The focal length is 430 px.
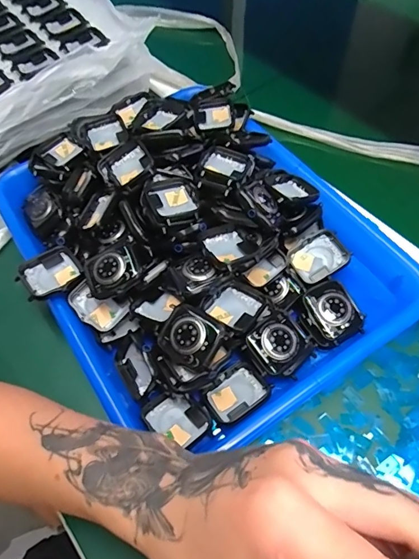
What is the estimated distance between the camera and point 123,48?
0.42m

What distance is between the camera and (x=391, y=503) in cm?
15.8

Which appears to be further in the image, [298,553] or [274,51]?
[274,51]

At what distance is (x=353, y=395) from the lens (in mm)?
303

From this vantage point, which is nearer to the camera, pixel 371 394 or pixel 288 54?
pixel 371 394

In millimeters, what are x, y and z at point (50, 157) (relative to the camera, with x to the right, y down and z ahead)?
(-152, -117, 414)

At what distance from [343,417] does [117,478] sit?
166mm

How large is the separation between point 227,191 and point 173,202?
0.04 m

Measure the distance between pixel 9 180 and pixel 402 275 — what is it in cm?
36.3

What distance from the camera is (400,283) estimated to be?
328mm

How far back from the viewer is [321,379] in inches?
11.23

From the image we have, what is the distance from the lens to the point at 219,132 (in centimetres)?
38.5

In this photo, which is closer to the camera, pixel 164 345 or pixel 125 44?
pixel 164 345

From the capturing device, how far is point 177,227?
325 millimetres

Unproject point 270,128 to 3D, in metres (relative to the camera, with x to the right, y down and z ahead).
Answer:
(0.065, -0.160, 0.456)

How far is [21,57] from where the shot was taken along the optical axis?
0.46 metres

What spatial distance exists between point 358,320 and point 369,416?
6.8 cm

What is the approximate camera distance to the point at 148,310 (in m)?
0.33

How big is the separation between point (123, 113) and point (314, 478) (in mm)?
379

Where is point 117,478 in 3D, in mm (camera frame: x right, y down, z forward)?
(-44, 96, 204)

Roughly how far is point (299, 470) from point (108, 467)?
98 mm

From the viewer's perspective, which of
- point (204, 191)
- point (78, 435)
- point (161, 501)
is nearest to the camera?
point (161, 501)

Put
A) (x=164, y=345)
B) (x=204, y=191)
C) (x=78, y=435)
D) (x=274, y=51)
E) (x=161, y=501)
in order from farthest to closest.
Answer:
(x=274, y=51)
(x=204, y=191)
(x=164, y=345)
(x=78, y=435)
(x=161, y=501)
